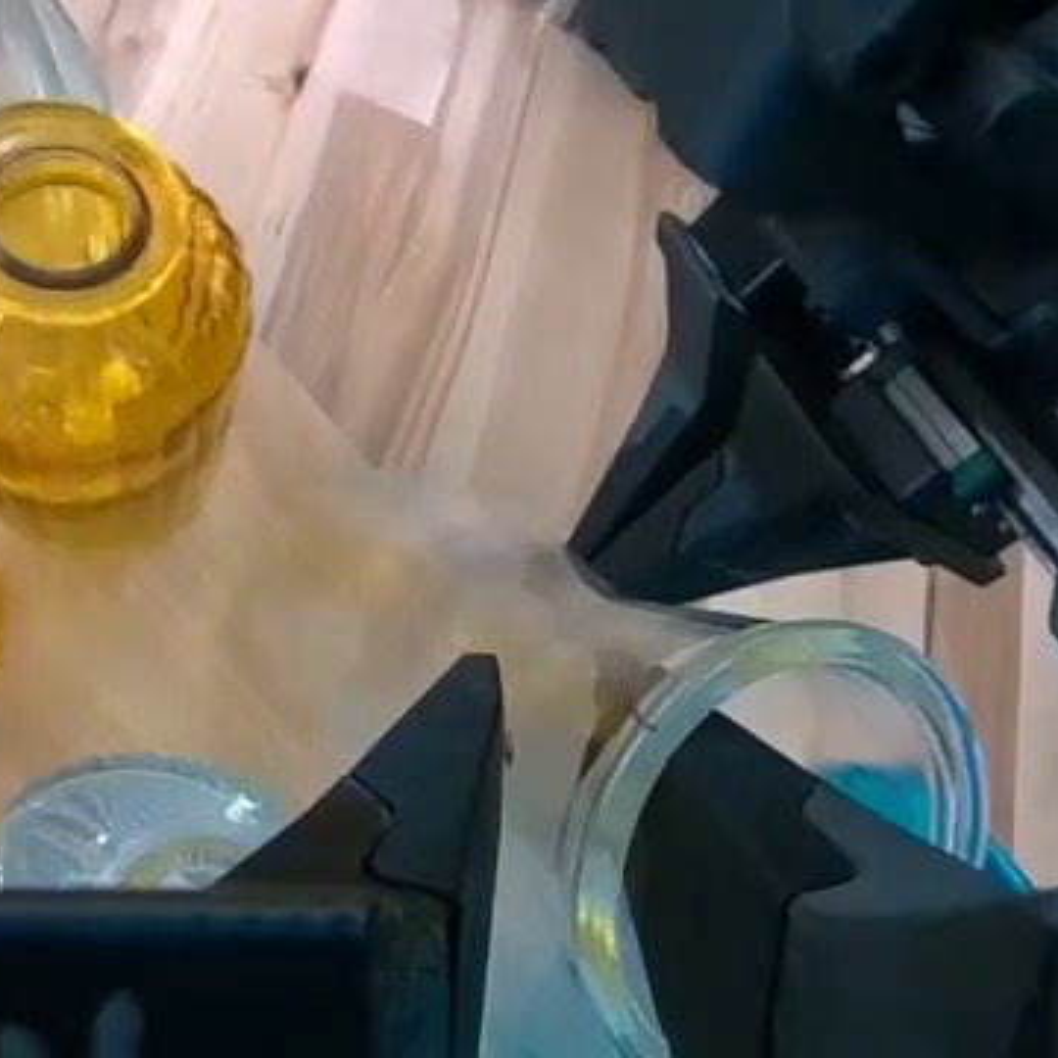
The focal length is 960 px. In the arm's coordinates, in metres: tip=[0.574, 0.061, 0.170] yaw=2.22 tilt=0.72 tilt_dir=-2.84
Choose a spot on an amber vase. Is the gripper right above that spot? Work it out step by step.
Amber vase: at (57, 268)
Going straight down, the gripper lands at: (339, 792)
Error right in the image ~ -0.066 m
Error up in the image ~ 0.065 m
Image right, in the arm's axes = (cos(yaw), sin(yaw)) = (cos(2.22), sin(2.22)) = (-0.605, 0.797)
Image up, in the arm's axes = (-sin(yaw), cos(yaw)) = (-0.797, -0.605)
Move = error right * image right + error up * image up = -0.066 * (-0.605, 0.797) + 0.065 * (-0.797, -0.605) = (-0.012, -0.092) m
Target = tip + move = (0.574, 0.061) + (-0.012, -0.092) = (0.562, -0.031) m
Distance to move = sqrt((-0.012)**2 + (-0.092)**2) = 0.093 m
Lined up (within 0.02 m)? 0.093 >= 0.02, so no
